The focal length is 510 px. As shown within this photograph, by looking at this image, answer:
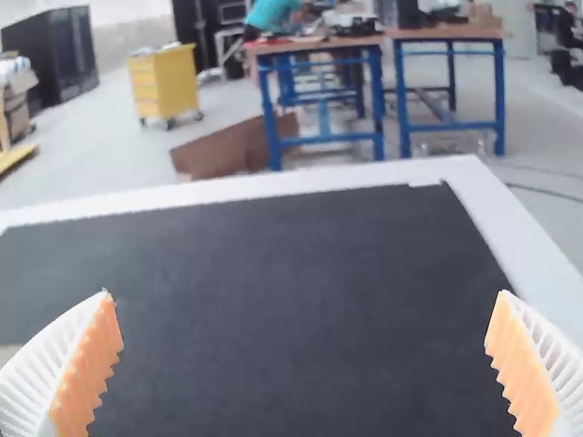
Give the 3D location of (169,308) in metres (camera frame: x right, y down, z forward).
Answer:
(-0.177, 0.109, 0.669)

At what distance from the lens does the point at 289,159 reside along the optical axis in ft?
12.118

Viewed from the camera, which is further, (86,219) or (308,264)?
(86,219)

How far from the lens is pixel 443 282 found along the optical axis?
0.645 metres

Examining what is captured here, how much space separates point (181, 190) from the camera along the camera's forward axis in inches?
42.94

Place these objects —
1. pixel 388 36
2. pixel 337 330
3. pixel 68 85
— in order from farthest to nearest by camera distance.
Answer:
1. pixel 68 85
2. pixel 388 36
3. pixel 337 330

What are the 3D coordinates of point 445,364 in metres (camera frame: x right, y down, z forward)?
(0.159, 0.146, 0.503)

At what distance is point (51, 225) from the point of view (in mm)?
1005

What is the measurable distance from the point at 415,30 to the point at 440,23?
392 mm

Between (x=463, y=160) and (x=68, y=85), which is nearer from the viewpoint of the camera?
(x=463, y=160)

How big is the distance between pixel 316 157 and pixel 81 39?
5.826 metres

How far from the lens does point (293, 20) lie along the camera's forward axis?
121.72 inches

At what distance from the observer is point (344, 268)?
71.2cm

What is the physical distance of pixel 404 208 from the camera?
2.839ft

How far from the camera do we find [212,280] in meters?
0.723

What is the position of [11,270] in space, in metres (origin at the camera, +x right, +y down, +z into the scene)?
(-0.562, 0.081, 0.826)

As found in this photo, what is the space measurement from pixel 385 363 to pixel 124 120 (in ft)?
19.672

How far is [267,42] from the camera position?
2769mm

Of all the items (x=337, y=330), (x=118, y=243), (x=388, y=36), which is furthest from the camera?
(x=388, y=36)

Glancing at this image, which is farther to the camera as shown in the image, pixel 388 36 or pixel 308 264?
pixel 388 36

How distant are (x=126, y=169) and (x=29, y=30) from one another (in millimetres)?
4506

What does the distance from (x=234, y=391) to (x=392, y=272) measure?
0.288 meters

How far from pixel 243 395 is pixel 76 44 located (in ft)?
26.916
